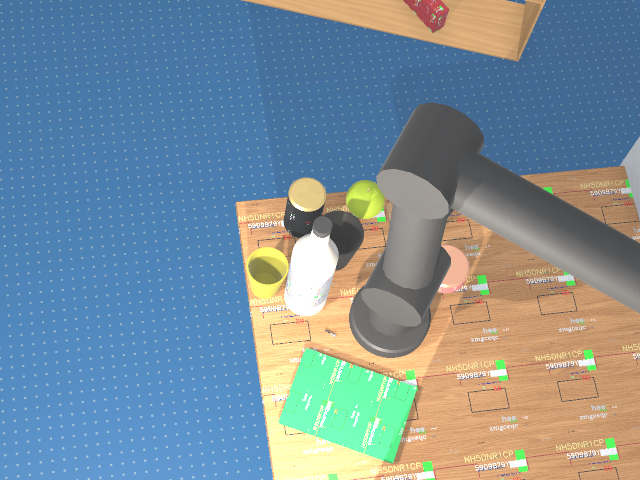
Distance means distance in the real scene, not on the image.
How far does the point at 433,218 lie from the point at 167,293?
1419 millimetres

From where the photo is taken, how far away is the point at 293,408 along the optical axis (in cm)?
214.4

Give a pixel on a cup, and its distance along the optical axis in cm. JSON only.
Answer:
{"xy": [266, 271], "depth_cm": 224.3}

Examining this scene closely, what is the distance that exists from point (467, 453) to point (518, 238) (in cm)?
58.9

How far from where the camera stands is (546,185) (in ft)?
7.818

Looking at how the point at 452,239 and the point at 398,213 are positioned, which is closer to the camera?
the point at 398,213

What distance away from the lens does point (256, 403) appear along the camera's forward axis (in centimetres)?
294.2

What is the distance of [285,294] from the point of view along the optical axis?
221.5 centimetres

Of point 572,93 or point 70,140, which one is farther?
point 572,93

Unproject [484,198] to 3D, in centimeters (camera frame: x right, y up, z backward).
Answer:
(21.8, 5.5, -167.6)

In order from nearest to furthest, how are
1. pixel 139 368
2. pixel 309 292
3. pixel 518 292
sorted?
pixel 309 292 < pixel 518 292 < pixel 139 368

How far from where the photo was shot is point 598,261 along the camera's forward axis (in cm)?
167.0

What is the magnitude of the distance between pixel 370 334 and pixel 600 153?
1.357 meters

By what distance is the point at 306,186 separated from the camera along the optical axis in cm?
219.4

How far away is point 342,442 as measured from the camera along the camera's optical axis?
212.8 centimetres

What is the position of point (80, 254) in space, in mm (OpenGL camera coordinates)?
(-578, -35, -3050)

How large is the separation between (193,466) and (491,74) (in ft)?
4.322

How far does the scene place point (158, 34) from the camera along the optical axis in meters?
3.326

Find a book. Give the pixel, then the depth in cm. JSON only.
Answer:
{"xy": [348, 405], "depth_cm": 215.6}
